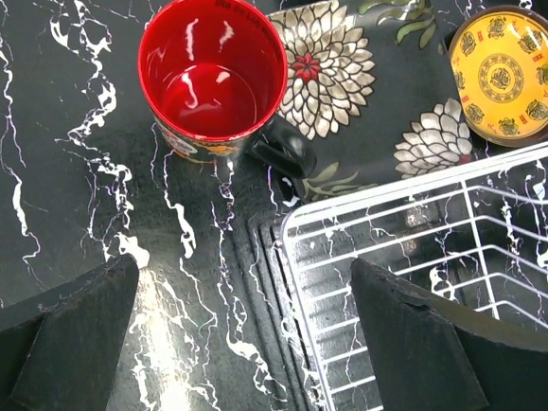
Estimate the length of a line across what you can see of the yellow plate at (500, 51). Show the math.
True span ≈ 14.9 cm
Opposite edges: (500, 7), (500, 144)
Apparent span = 144 - 7 = 137 px
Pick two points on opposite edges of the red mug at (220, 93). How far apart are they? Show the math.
True span ≈ 9.6 cm
Opposite edges: (153, 113), (286, 74)
Apparent span = √((286 - 153)² + (113 - 74)²) = 139 px
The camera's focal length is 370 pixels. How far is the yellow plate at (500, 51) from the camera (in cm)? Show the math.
Distance from the camera = focal length × true span / apparent span = 370 × 14.9 / 137 = 40.2 cm
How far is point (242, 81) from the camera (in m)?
0.348
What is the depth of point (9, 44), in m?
0.339
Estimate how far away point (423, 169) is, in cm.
37.0
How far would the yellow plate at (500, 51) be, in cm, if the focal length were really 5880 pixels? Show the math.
Distance from the camera = focal length × true span / apparent span = 5880 × 14.9 / 137 = 639.5 cm
